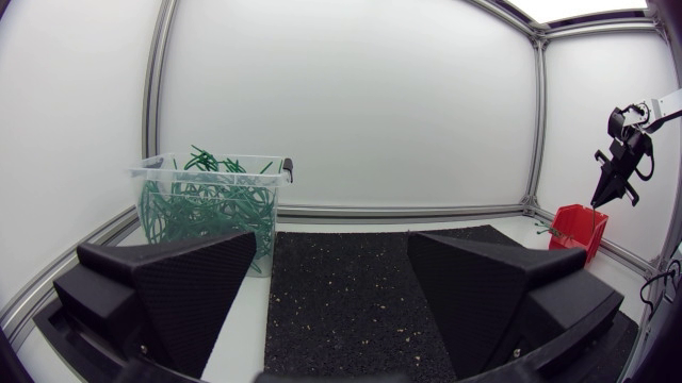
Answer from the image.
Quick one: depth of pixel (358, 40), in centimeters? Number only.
57.0
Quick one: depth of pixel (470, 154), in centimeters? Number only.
69.2
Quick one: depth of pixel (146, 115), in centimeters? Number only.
47.8
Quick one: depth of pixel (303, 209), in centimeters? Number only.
60.7
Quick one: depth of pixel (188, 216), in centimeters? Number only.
31.4
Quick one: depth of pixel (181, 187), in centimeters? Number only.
29.8
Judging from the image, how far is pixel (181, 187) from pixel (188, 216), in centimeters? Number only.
4.7
